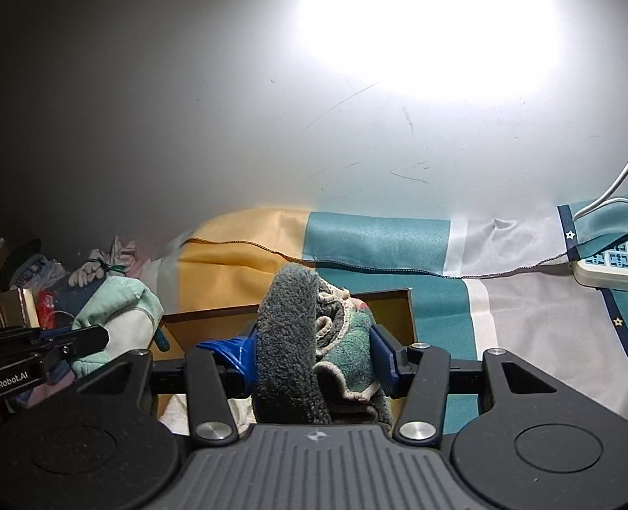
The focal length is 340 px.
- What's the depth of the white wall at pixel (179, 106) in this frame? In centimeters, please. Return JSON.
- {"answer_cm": 55.0}
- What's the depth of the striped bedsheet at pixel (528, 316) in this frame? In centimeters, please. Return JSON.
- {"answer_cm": 38.2}
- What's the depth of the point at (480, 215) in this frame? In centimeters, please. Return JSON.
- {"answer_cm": 52.2}
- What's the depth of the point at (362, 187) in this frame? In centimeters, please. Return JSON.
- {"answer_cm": 55.7}
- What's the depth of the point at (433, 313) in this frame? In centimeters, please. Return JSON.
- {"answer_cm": 44.8}
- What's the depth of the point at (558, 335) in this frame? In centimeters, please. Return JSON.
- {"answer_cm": 34.5}
